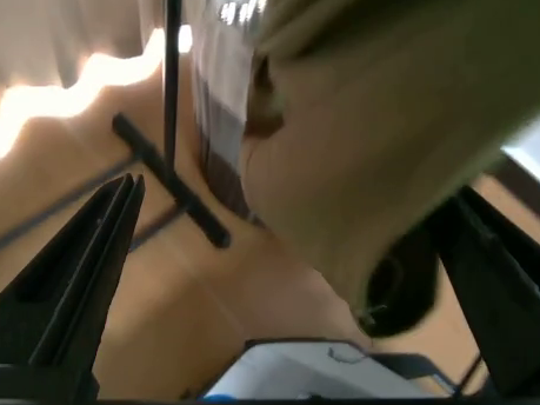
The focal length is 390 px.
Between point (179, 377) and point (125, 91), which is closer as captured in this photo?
point (179, 377)

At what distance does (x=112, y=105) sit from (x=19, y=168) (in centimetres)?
24.5

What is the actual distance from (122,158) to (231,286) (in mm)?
369

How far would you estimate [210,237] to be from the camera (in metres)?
0.810

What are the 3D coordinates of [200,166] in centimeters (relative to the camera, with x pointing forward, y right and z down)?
(84.6, -15.6, -8.1)

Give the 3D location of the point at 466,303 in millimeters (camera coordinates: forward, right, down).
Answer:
(119, 60, 31)

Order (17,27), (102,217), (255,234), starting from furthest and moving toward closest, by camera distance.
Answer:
(255,234) → (17,27) → (102,217)

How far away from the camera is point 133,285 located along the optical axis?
0.733 metres

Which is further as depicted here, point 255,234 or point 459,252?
point 255,234

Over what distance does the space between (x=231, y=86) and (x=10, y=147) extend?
0.542 metres

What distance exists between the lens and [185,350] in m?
0.713

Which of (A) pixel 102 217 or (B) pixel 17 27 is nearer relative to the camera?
(A) pixel 102 217

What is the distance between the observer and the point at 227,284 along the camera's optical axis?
786 mm

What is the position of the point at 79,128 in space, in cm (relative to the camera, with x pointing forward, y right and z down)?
(83.3, -42.7, -16.5)

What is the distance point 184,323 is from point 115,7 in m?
0.654

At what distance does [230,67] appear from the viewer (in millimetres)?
531

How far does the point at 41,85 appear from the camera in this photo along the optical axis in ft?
2.551

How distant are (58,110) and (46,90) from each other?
0.051m

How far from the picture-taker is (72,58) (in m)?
0.781

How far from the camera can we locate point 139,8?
81.1 centimetres

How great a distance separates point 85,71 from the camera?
0.840 meters

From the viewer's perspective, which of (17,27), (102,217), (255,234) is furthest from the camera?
(255,234)

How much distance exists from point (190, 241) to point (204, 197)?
4.21 inches
